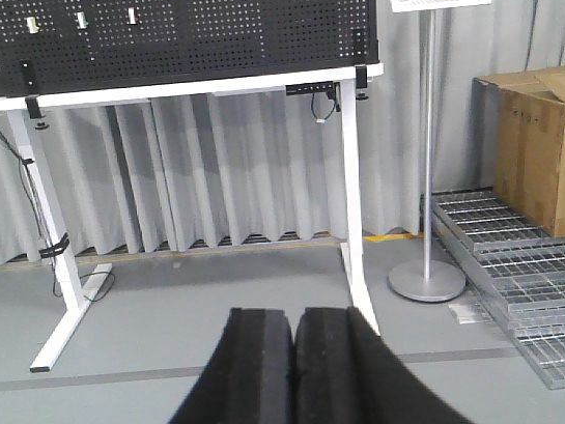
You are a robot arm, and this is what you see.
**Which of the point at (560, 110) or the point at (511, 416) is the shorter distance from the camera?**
the point at (511, 416)

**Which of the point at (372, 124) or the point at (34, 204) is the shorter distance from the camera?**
the point at (34, 204)

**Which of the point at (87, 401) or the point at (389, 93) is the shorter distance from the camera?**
the point at (87, 401)

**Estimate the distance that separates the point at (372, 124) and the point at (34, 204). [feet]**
4.2 feet

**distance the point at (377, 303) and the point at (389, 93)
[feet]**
2.8 feet

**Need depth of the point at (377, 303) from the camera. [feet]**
5.9 feet

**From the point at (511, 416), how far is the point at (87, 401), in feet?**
3.8 feet

